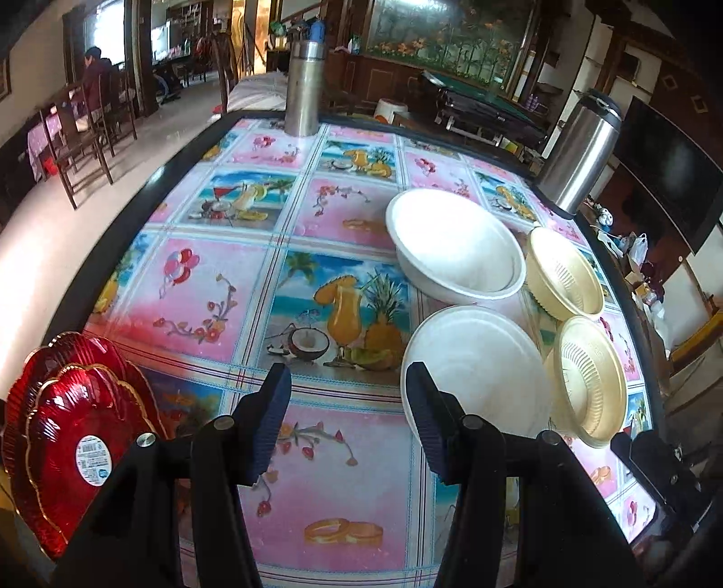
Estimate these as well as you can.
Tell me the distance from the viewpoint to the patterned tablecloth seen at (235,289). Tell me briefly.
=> Close to 0.244 metres.
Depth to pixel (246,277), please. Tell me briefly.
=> The depth is 0.253 metres.
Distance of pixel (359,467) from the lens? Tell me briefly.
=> I'd estimate 0.172 metres.
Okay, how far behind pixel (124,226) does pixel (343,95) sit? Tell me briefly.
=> Estimated 1.490 metres.
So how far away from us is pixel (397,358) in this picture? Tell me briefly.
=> The depth is 0.227 metres.
